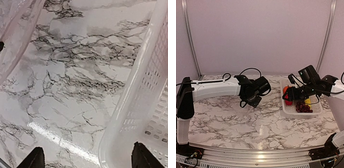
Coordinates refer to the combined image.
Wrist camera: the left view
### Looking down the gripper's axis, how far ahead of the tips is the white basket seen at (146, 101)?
4.4in

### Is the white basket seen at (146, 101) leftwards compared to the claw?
Nope

